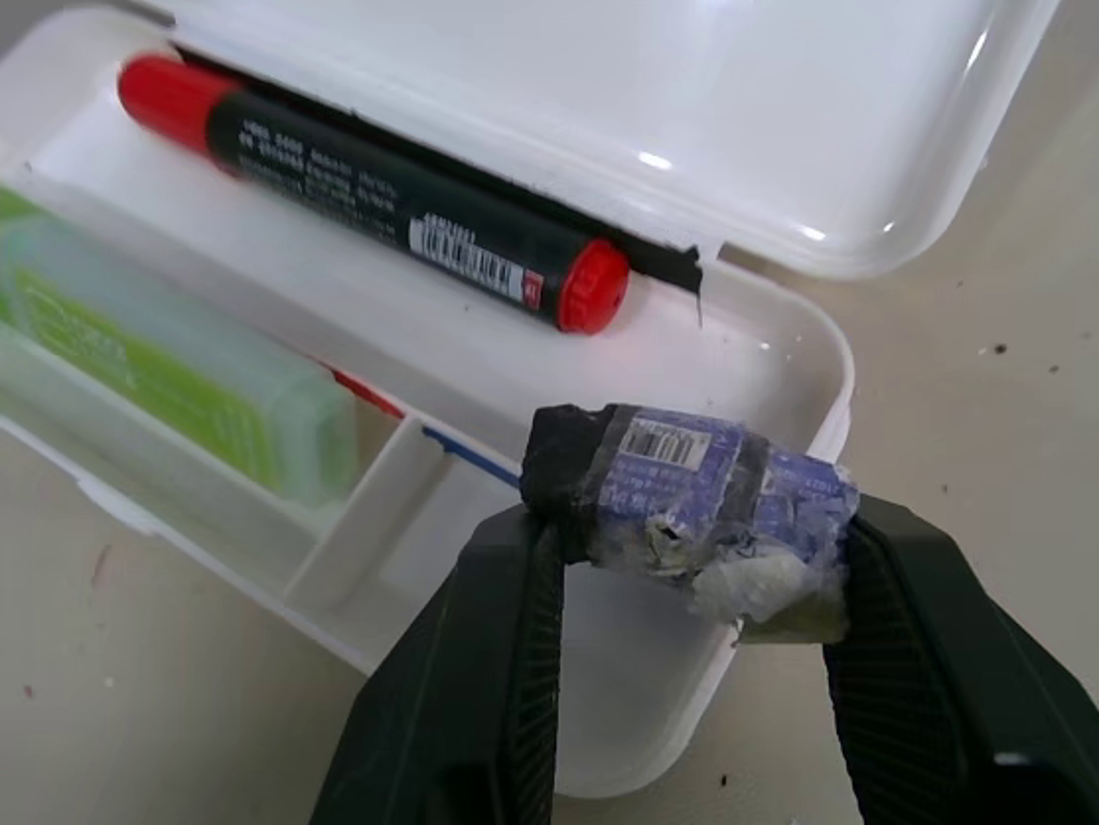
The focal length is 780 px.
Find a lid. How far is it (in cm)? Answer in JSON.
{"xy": [796, 162], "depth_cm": 14.7}
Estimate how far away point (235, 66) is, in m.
0.162
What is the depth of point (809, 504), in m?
0.083
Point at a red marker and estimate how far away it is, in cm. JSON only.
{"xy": [563, 273], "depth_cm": 13.5}
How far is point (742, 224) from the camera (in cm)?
14.3
